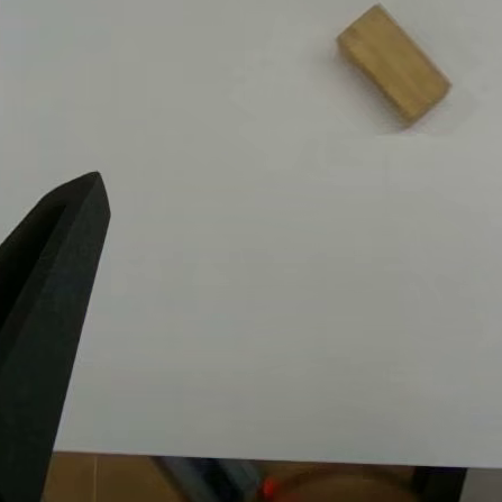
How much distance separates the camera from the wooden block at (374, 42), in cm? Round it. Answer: 38 centimetres
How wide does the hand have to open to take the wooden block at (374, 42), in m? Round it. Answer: 0.03 metres
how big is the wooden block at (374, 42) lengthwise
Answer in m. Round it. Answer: 0.06 metres
